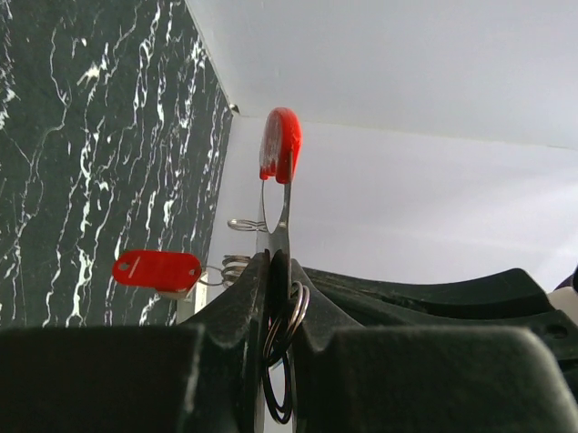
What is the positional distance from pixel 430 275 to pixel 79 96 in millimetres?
682

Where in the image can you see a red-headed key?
(156, 268)

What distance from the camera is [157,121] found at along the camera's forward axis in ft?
1.513

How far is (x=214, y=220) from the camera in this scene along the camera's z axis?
0.780 m

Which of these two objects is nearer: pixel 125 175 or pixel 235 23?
pixel 125 175

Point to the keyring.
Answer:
(279, 148)

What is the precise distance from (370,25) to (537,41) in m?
0.253

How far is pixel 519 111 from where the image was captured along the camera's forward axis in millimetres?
703

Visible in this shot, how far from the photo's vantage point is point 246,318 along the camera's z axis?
0.081 meters

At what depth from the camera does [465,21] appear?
527mm

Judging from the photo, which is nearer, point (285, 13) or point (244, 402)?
point (244, 402)

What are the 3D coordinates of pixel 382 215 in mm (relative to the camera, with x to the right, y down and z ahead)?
(204, -3, 784)

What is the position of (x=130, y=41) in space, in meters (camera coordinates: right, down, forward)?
(-0.171, -0.189, 0.378)

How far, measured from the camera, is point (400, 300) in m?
0.161

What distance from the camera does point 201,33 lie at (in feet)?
1.898

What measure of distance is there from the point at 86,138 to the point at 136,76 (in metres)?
0.115

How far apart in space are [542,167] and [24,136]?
3.041ft

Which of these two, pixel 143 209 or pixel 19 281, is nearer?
pixel 19 281

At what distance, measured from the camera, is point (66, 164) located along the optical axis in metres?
0.303
